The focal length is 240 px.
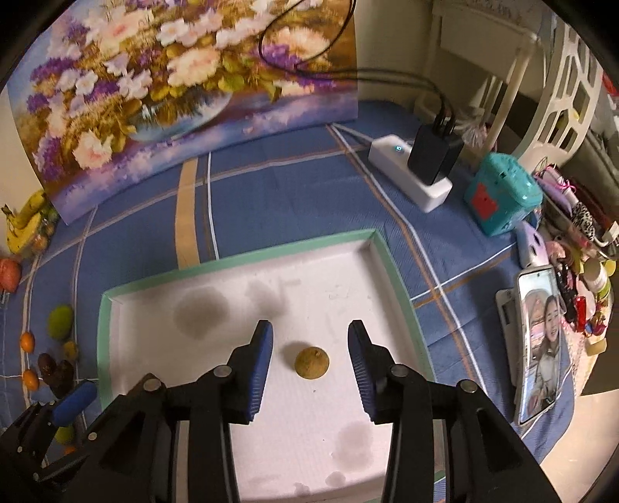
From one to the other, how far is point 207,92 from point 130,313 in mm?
300

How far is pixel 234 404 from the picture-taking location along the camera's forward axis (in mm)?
65

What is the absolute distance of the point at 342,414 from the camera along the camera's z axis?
0.161 m

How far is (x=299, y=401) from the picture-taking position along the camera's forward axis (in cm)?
16.8

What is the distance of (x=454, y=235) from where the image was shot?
0.237m

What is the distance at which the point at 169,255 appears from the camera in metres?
0.227

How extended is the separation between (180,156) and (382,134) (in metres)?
0.323

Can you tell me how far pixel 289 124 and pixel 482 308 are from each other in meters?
0.360

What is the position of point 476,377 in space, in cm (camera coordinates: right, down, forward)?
(16.0, 10.7, 16.6)

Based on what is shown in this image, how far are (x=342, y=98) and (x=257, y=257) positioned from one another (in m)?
0.295

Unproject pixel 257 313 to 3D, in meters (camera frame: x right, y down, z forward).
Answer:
(-0.045, 0.042, 0.202)

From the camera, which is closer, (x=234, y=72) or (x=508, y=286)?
(x=508, y=286)

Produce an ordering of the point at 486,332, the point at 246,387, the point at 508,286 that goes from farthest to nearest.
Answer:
the point at 508,286, the point at 486,332, the point at 246,387

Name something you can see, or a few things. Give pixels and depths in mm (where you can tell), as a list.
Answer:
- white power strip (410, 176): 246 mm
- small round tan fruit (312, 362): 163 mm
- tray (240, 267): 208 mm
- phone (540, 344)
- teal box (503, 194): 190 mm

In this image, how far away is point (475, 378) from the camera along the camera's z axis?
165mm

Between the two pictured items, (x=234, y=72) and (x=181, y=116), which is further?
(x=181, y=116)

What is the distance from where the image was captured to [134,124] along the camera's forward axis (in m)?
0.229

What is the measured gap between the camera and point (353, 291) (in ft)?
0.688
